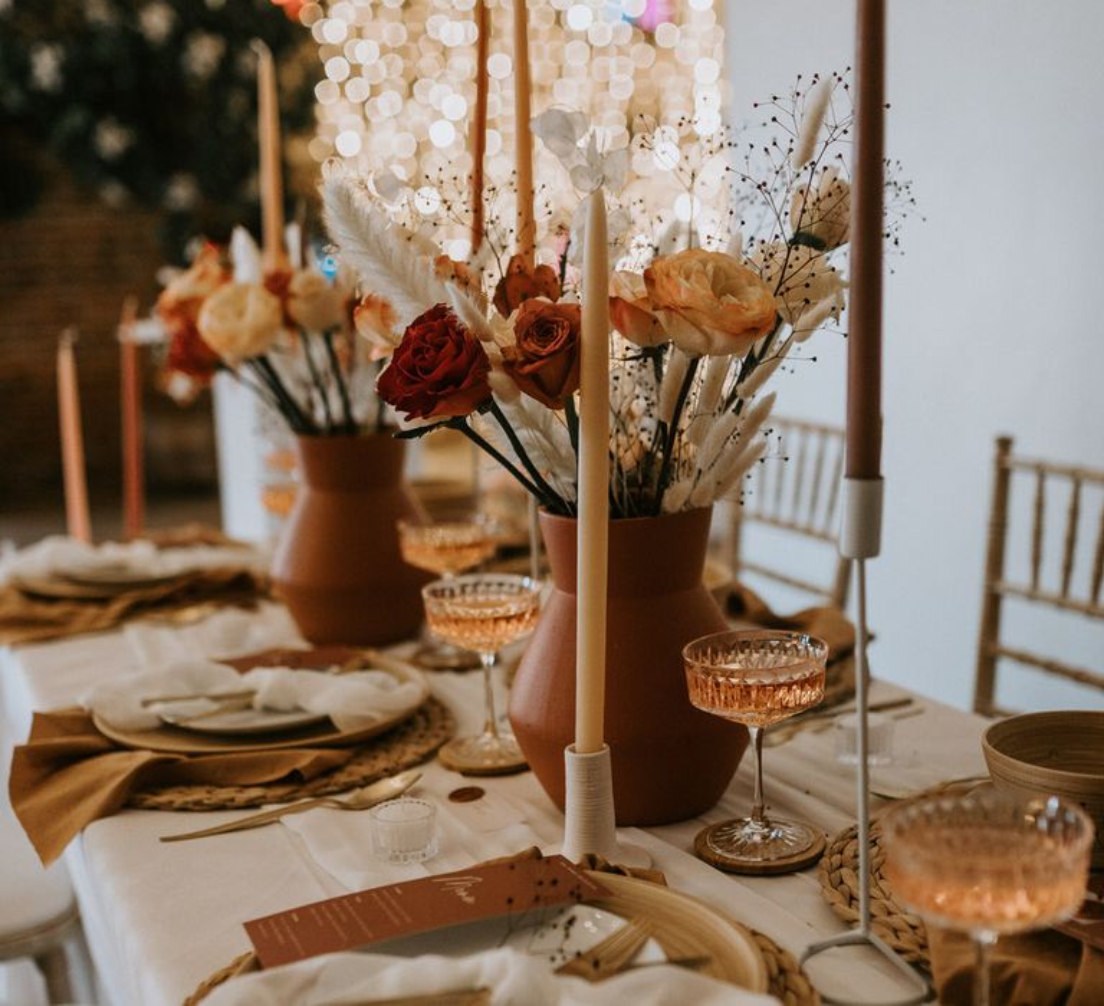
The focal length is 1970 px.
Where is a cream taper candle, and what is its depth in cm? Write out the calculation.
Location: (592, 486)
Endpoints: (588, 753), (601, 188)
Size in pixels = sqrt((601 - 588)^2 + (753 - 188)^2) = 565 px
Real size: about 34.0 cm
Distance from the camera = focal length * real size / size in pixels = 1970 * 34.0 / 565 = 118.5 cm
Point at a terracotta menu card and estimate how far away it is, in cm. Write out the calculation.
Location: (419, 908)
Endpoints: (252, 940), (585, 874)
Size in pixels = sqrt((585 - 252)^2 + (940 - 874)^2) = 339 px
Real size: about 19.3 cm
Distance from the camera = focal length * real size / size in pixels = 1970 * 19.3 / 339 = 112.2 cm
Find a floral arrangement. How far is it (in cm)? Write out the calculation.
Location: (654, 301)
Endpoints: (383, 374), (909, 197)
Size in pixels = sqrt((909 - 383)^2 + (374 - 197)^2) = 555 px
Real size: about 35.7 cm
Distance from the camera = focal length * real size / size in pixels = 1970 * 35.7 / 555 = 126.7 cm
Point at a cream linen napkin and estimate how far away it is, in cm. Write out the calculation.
Location: (467, 975)
Endpoints: (213, 992), (774, 1000)
Size in pixels = sqrt((774 - 213)^2 + (1000 - 992)^2) = 561 px
Real size: about 29.1 cm
Distance from the camera = focal length * real size / size in pixels = 1970 * 29.1 / 561 = 102.2 cm
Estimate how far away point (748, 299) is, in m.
1.19
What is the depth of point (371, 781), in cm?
140.7
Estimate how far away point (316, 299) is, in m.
1.70
